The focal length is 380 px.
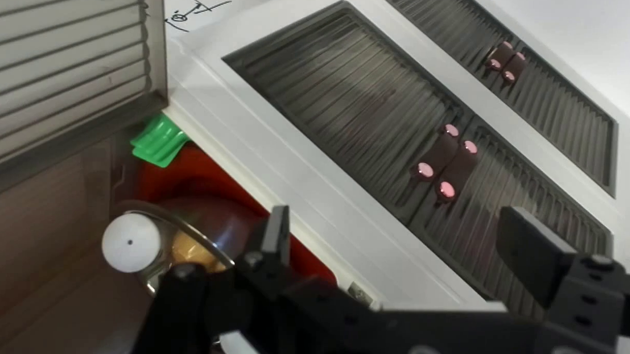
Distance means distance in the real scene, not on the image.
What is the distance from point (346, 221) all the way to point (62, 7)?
19.7cm

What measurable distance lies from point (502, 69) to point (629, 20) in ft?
0.724

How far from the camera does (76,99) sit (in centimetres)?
20.8

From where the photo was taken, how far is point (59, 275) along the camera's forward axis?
16.89 inches

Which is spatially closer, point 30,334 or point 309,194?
point 309,194

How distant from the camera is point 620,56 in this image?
56.9 centimetres

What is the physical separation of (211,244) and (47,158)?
11.1cm

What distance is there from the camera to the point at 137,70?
23.1 centimetres

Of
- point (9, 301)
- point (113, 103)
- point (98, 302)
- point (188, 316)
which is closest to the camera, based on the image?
point (188, 316)

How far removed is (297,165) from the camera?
0.276m

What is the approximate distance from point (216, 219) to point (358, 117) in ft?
0.494

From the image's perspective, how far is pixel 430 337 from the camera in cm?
8.0

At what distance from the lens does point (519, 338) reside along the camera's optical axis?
0.283 ft

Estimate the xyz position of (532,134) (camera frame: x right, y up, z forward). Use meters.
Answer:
(0.258, 0.051, 0.446)

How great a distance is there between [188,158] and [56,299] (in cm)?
25.6

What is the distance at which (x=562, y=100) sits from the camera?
0.542m

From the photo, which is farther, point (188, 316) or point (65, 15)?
point (65, 15)

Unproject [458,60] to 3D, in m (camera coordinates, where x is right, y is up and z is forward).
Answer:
(0.180, 0.146, 0.474)

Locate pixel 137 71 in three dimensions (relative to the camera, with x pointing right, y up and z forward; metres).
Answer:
(-0.107, 0.064, 0.231)

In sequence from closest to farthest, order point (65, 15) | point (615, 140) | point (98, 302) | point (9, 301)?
1. point (65, 15)
2. point (9, 301)
3. point (98, 302)
4. point (615, 140)

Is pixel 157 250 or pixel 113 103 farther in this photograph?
pixel 157 250

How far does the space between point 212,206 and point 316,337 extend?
24.3 cm

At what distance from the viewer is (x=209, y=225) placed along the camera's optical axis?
0.944 feet
